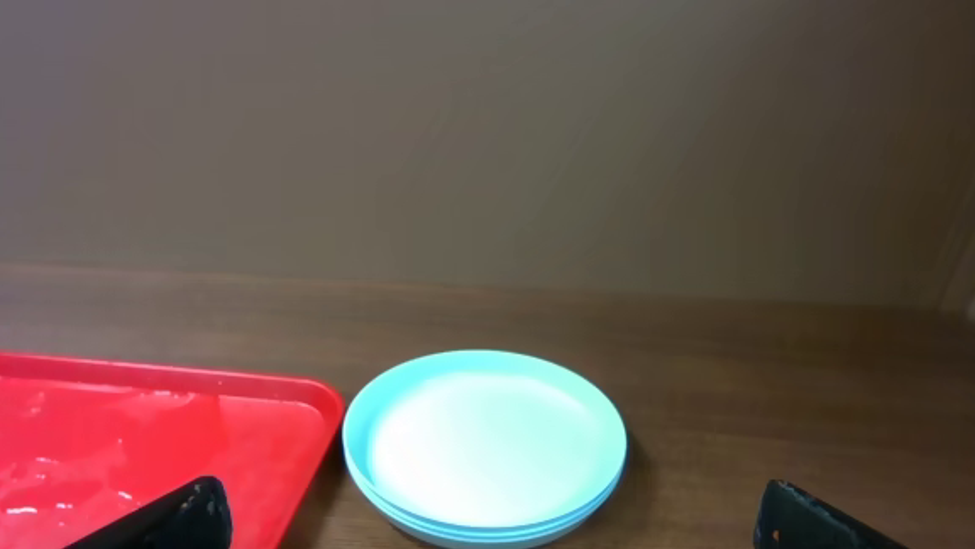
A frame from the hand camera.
1. With respect to the gripper, is the tray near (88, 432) located on the left or on the right?
(a) right
(b) left
b
2. How far ahead of the fingertips, along the approach axis, is the tray?
(a) 465 millimeters
(b) 230 millimeters
b
